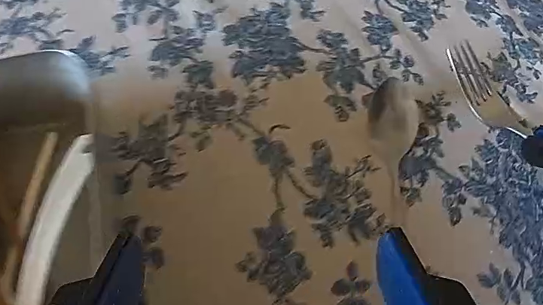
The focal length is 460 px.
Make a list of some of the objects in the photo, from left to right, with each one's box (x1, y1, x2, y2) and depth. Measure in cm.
- wooden chopstick: [2, 131, 59, 294], 20.8 cm
- metal spoon: [368, 77, 420, 227], 25.5 cm

